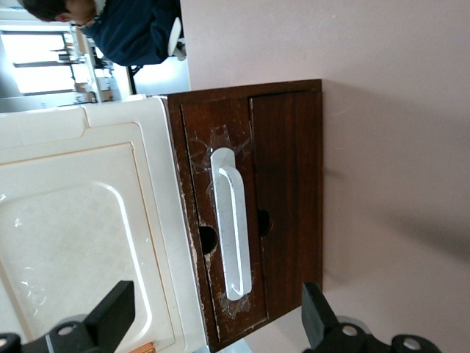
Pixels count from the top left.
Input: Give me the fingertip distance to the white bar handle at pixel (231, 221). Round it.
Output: About 7in.
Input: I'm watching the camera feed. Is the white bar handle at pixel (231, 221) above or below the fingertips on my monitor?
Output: Above.
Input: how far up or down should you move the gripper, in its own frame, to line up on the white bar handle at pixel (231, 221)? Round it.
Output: 1in down.
